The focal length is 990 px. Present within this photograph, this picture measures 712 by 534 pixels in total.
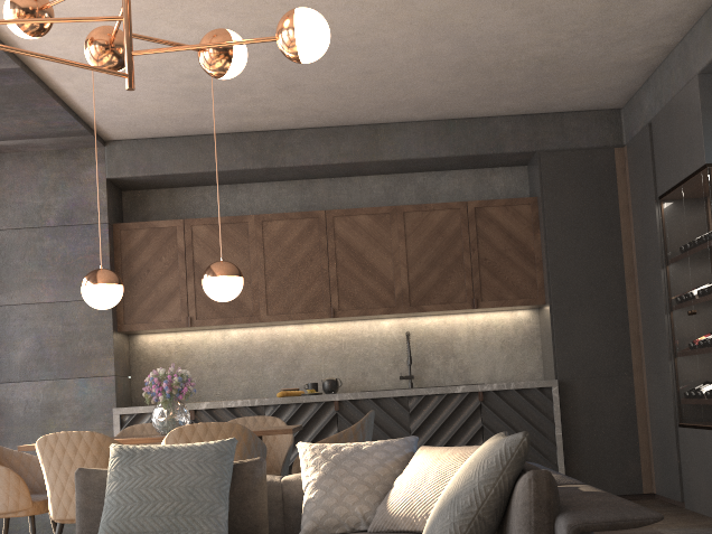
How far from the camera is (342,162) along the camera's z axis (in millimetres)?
7832

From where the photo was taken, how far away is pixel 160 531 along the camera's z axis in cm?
372

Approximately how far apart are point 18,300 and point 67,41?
265cm

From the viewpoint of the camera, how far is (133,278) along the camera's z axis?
7.87 m

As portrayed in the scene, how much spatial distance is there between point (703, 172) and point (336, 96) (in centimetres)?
258

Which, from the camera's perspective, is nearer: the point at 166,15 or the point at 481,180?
the point at 166,15

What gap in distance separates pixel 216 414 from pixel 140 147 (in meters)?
2.19

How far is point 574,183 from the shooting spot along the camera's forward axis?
305 inches

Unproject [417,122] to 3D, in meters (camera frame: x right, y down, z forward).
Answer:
(0.48, -1.13, 7.87)

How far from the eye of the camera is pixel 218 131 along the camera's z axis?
7826 mm

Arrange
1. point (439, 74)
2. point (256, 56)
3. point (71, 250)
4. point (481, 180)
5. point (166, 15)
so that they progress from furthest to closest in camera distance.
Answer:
1. point (481, 180)
2. point (71, 250)
3. point (439, 74)
4. point (256, 56)
5. point (166, 15)

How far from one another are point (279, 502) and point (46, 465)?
4.73 ft

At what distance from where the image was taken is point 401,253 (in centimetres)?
787

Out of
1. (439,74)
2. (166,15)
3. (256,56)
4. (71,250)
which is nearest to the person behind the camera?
(166,15)

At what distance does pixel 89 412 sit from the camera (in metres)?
7.60

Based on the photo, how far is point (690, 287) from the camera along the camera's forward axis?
6.46 m

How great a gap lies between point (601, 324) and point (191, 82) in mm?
3551

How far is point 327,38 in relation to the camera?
11.5ft

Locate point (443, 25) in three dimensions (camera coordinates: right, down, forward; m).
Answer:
(0.52, -1.42, 5.89)

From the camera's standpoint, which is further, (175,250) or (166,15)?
(175,250)

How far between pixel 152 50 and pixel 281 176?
455 centimetres

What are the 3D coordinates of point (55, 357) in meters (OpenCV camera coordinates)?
(-2.33, 0.70, 7.66)

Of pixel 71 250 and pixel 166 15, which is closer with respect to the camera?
pixel 166 15
